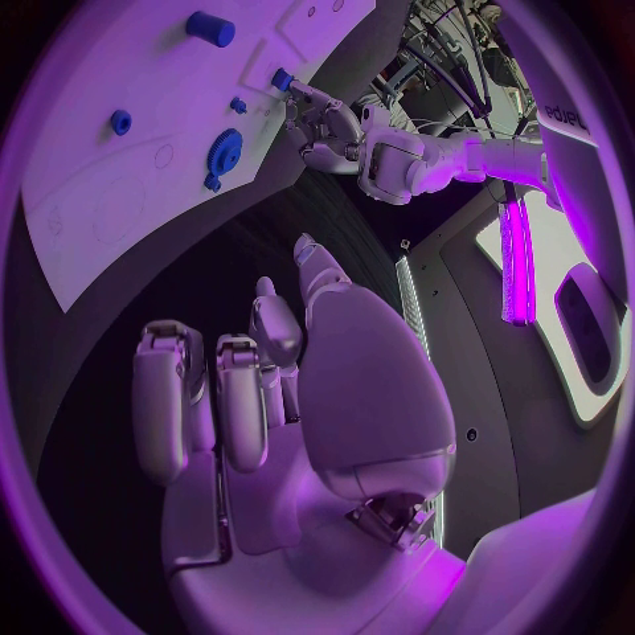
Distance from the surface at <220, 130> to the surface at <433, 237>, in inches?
111.3 inches.

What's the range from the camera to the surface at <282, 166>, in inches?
17.9 inches.

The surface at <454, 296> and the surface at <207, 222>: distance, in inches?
79.0 inches.

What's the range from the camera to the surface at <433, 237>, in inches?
84.6 inches.

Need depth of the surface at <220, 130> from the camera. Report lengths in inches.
6.4 inches.

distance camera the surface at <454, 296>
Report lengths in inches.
57.4 inches.

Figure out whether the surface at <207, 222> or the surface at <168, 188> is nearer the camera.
The surface at <168, 188>.

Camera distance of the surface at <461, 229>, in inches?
68.2 inches.

